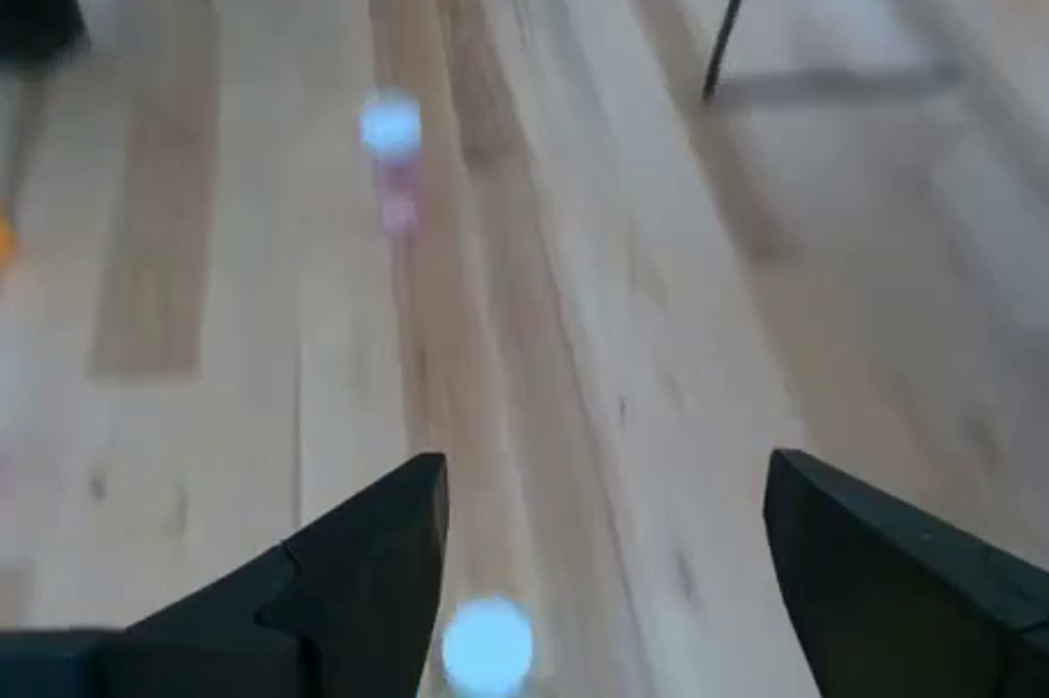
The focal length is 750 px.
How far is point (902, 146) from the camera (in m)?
0.45
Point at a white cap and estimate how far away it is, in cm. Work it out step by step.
Location: (487, 639)
Endpoints: (443, 655), (533, 655)
Size in pixels = 533 - 443 = 90 px
Real size ≈ 2.6 cm
Distance from the camera = focal length * real size / size in pixels = 750 * 2.6 / 90 = 21.7 cm
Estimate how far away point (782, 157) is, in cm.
43.4
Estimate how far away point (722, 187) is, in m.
0.42
